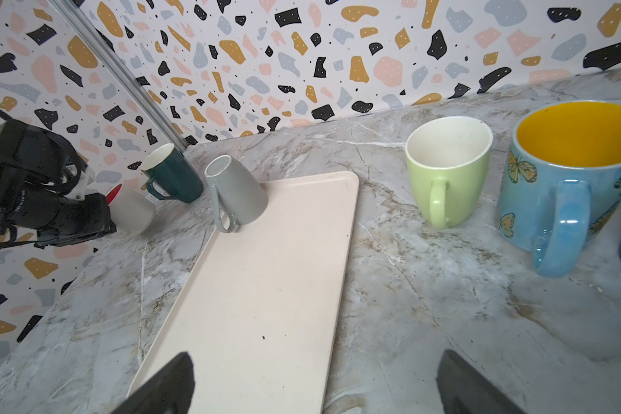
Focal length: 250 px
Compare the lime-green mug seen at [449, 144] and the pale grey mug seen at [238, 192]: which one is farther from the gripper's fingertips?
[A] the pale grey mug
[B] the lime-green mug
A
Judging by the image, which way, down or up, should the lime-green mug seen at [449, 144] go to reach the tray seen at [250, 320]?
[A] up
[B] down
B
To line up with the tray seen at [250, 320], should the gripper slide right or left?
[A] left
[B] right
A
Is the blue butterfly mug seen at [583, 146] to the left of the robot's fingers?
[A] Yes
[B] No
B
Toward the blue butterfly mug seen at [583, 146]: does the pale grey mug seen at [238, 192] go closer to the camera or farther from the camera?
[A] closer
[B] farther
A
